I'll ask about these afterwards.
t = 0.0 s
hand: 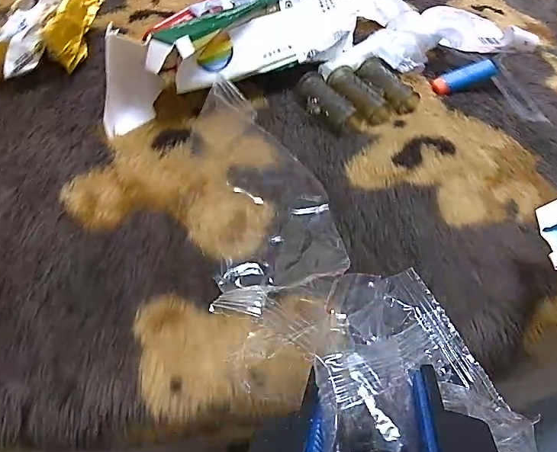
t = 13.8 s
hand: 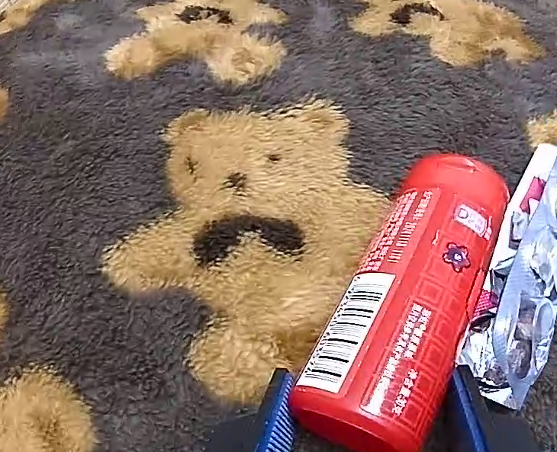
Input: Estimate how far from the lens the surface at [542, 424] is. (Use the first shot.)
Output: 52.5 centimetres
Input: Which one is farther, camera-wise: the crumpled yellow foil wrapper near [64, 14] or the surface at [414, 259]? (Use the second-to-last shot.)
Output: The crumpled yellow foil wrapper near [64, 14]
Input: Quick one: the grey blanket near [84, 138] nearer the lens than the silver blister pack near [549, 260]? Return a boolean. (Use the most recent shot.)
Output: False
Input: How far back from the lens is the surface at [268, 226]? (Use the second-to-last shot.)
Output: 20.5 centimetres
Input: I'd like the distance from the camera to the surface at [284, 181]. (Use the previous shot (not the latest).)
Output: 22.2 centimetres
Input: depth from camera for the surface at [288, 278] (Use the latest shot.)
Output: 14.3 centimetres
